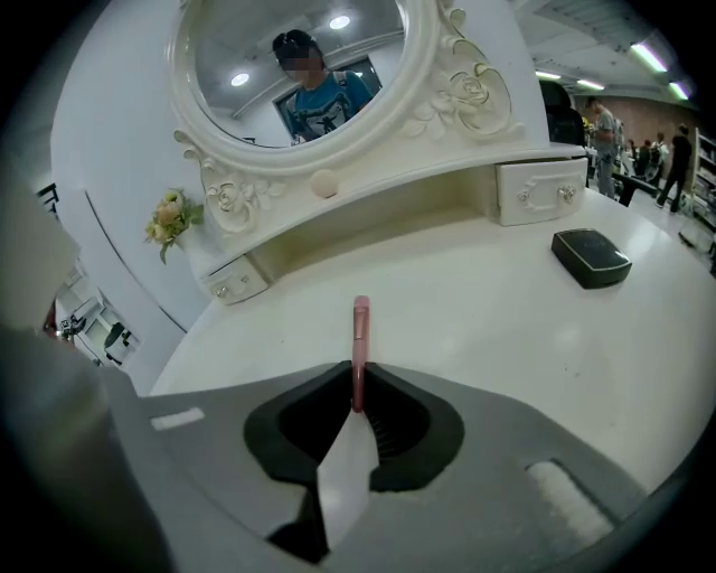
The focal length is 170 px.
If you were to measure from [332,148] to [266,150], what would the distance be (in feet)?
0.411

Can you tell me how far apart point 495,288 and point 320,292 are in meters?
0.192

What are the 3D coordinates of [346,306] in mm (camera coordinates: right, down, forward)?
(-12, 25, 178)

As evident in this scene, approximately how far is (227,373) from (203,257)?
1.172ft

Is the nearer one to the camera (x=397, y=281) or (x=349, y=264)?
(x=397, y=281)

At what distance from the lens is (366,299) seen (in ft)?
0.556

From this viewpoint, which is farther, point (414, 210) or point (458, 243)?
point (414, 210)

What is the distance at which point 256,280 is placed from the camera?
0.925ft

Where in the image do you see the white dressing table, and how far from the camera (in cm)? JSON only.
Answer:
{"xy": [481, 291], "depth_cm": 12.2}

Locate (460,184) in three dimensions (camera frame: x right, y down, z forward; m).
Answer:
(0.175, -0.167, 0.238)

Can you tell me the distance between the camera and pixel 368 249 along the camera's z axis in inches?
10.22

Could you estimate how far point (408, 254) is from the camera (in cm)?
20.4

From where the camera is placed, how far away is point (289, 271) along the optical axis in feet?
1.045

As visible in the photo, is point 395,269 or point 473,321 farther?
point 395,269

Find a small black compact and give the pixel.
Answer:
(591, 256)

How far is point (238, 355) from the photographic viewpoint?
18.3 cm

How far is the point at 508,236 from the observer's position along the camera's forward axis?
6.03 inches

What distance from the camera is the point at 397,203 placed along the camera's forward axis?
0.933ft

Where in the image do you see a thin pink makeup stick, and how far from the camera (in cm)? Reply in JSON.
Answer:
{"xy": [360, 340], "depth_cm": 12.9}

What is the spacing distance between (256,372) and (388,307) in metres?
0.153
